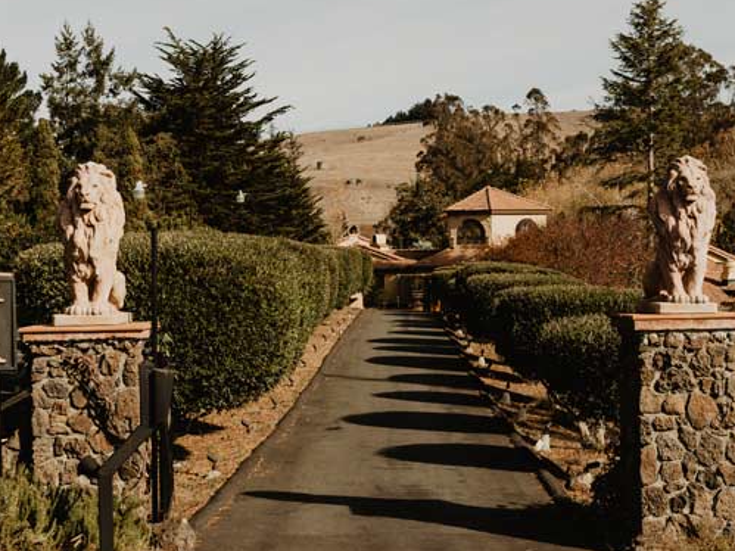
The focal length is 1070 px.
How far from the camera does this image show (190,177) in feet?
183

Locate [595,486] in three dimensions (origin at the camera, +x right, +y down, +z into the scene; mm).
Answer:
(2770, 2570, 12799)

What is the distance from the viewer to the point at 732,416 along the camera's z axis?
1098 centimetres

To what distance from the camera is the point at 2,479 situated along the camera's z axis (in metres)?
9.93

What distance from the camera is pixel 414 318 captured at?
195ft

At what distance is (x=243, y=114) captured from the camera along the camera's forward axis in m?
57.6

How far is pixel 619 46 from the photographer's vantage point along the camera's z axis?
202 ft

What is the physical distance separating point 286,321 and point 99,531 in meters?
9.19

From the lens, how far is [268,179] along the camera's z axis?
57913 millimetres

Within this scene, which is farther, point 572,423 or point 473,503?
point 572,423

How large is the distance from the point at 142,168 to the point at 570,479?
122 ft

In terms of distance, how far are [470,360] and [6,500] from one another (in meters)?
25.5

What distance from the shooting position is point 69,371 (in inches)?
463

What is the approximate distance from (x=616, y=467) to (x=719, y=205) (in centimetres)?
6954

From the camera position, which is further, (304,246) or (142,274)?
(304,246)

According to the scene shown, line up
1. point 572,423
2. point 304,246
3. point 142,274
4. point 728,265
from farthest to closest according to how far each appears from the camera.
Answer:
point 728,265
point 304,246
point 572,423
point 142,274

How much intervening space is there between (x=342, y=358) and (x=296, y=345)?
41.6 feet

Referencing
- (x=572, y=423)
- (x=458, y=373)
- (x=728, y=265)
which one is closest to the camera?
(x=572, y=423)

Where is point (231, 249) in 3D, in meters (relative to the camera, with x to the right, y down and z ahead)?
(-2.17, -0.41, 17.57)

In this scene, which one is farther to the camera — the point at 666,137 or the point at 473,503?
the point at 666,137

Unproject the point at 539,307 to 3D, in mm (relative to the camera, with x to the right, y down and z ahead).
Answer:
(3710, 683, 22838)

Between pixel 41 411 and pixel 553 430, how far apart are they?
11.6 m

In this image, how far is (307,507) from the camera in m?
13.3
